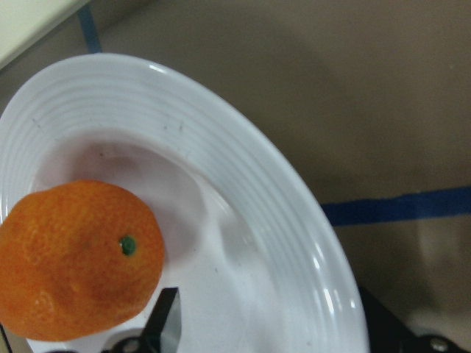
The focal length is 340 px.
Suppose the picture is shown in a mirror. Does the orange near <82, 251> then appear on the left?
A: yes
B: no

B

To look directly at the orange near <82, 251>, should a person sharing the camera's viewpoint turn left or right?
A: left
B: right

A

